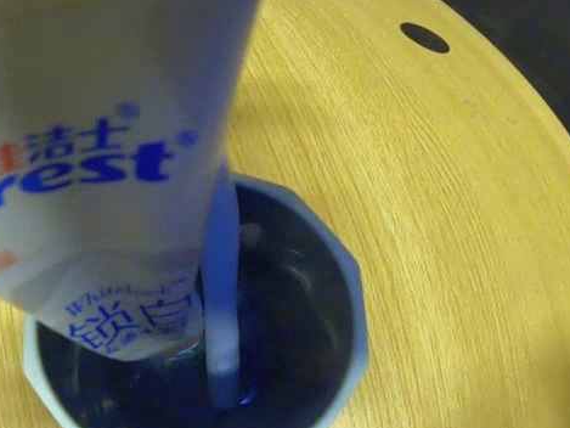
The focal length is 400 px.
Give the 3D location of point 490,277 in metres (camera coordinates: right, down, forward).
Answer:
(0.150, 0.042, 0.251)

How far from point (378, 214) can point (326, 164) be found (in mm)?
50

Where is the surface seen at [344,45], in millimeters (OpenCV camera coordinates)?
(58, -164, 304)

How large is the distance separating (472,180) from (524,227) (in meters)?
0.064

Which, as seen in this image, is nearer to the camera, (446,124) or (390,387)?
(390,387)

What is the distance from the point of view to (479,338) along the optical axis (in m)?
0.232

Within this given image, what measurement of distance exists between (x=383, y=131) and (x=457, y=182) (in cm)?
6.9

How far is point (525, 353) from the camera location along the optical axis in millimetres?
233

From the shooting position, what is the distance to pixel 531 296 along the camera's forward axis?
0.252 metres

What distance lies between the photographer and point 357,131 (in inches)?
10.81

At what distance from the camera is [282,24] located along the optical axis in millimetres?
298

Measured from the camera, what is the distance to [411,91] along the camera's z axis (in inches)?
11.91

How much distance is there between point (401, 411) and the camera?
0.203 meters

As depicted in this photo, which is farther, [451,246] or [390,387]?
[451,246]

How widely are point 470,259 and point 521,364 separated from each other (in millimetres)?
97

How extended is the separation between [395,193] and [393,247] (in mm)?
43

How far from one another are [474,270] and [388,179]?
0.305 ft

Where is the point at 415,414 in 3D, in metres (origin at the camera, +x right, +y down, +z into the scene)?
(0.089, 0.133, 0.205)

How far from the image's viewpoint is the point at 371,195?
0.256 meters

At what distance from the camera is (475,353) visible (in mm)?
228

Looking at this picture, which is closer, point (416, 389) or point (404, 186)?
point (416, 389)
